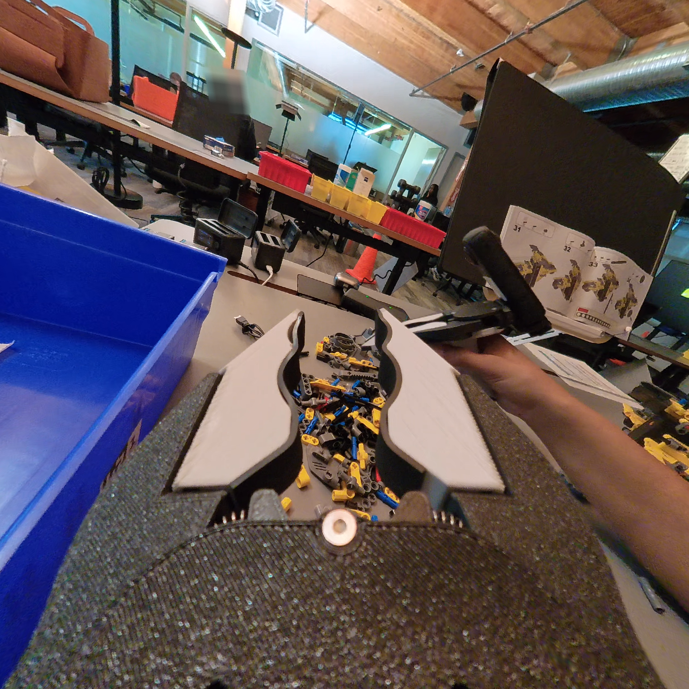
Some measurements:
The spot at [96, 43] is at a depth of 1.327 meters.
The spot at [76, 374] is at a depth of 0.216 meters.
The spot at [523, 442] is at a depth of 0.072 meters.
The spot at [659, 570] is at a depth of 0.256 meters.
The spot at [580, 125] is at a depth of 0.433 meters.
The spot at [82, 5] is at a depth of 3.947 meters.
